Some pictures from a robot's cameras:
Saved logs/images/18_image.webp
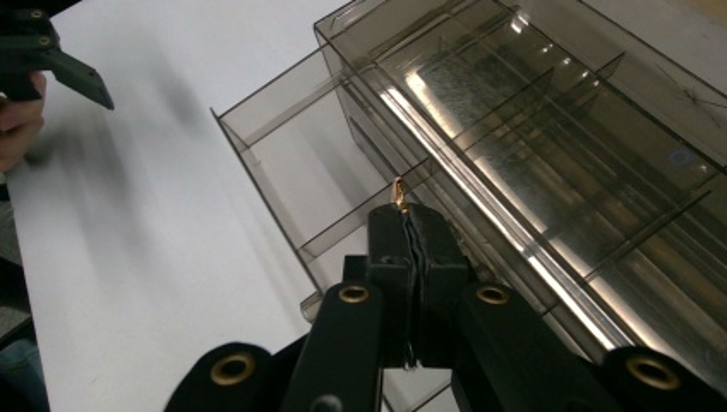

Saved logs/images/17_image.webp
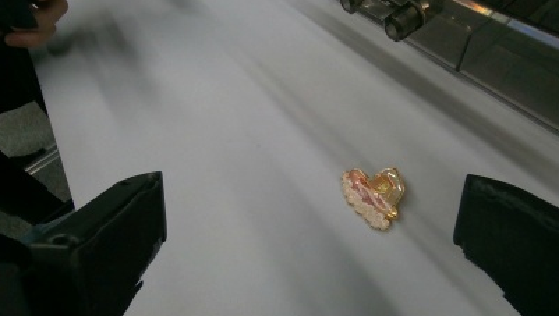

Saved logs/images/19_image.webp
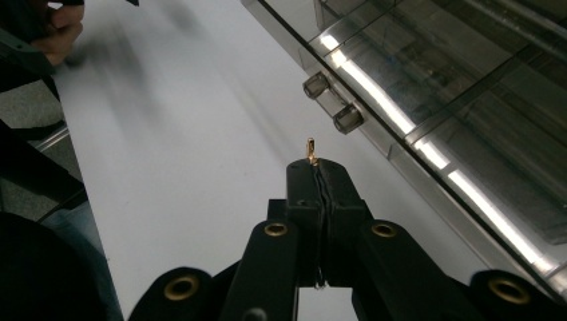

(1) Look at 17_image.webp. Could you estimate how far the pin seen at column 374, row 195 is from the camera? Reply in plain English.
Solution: The distance from the camera to the pin seen at column 374, row 195 is 16.3cm.
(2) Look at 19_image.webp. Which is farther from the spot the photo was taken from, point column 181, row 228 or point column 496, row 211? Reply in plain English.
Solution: Between point column 181, row 228 and point column 496, row 211, the more distant from the lens is point column 181, row 228.
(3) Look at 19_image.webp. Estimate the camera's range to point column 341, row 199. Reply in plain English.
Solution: Looking through the camera, point column 341, row 199 is about 7.9cm away.
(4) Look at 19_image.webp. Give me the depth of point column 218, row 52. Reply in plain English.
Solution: Point column 218, row 52 lies at roughly 29.0cm from the camera.
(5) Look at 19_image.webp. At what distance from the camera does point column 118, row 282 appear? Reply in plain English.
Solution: Point column 118, row 282 is at a depth of 22.4cm.
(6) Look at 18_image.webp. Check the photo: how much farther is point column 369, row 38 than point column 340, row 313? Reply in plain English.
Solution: The range offset of point column 369, row 38 beyond point column 340, row 313 is 11.7cm.
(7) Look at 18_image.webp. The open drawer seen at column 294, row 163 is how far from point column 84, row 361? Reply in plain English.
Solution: The estimated distance from the open drawer seen at column 294, row 163 to point column 84, row 361 is 19.1cm.
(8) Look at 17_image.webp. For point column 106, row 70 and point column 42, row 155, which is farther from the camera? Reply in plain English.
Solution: Of point column 106, row 70 and point column 42, row 155, the more remote from the camera is point column 42, row 155.
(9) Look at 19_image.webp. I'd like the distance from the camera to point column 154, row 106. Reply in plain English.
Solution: The distance between the lens and point column 154, row 106 is 28.3cm.
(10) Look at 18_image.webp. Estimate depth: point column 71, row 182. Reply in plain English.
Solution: The depth of point column 71, row 182 is 30.5cm.
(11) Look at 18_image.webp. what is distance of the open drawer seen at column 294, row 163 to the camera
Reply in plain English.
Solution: The camera is separated from the open drawer seen at column 294, row 163 by 27.2cm.
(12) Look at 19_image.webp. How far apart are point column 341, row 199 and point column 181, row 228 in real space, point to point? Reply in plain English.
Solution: The Euclidean distance from point column 341, row 199 to point column 181, row 228 measures 18.3cm.
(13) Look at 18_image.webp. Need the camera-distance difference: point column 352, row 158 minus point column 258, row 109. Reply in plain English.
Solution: Subtracting the depth of point column 258, row 109 from that of point column 352, row 158 gives 8.6cm.
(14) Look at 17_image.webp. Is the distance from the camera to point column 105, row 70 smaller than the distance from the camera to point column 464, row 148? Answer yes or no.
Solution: No.
